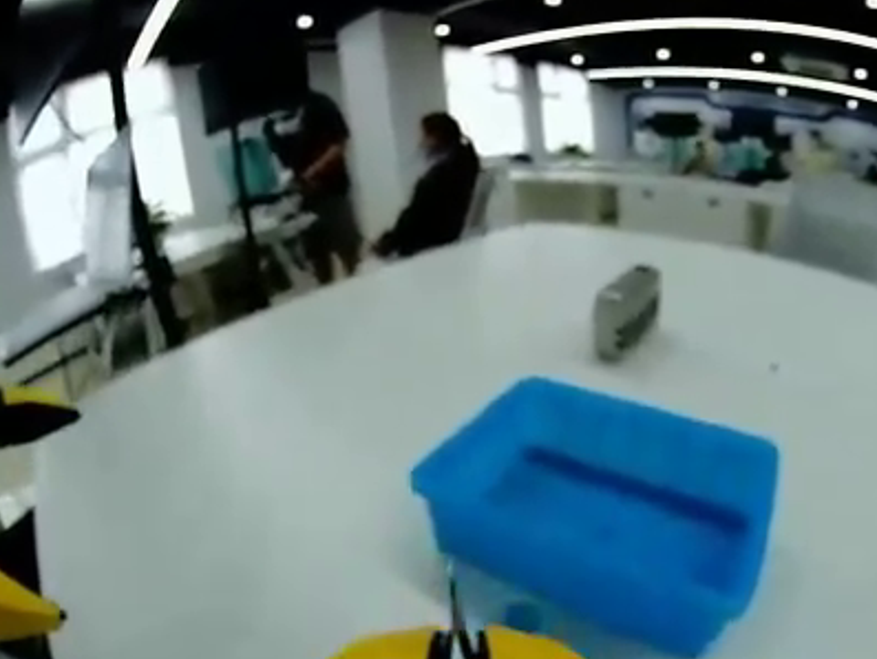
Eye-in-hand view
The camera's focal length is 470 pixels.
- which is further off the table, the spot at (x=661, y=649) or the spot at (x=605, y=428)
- The spot at (x=605, y=428).
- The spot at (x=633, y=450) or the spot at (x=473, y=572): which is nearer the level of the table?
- The spot at (x=473, y=572).
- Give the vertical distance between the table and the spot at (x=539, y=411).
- 3.7 cm.
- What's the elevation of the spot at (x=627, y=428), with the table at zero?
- 4.1 cm.
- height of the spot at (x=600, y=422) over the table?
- 3.9 cm.
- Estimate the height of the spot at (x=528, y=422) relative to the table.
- 3.0 cm.
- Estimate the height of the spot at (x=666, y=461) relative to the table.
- 2.7 cm.
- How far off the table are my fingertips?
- 8.7 cm.
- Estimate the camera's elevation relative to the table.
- 20.3 cm.
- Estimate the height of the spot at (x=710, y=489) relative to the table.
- 1.7 cm.
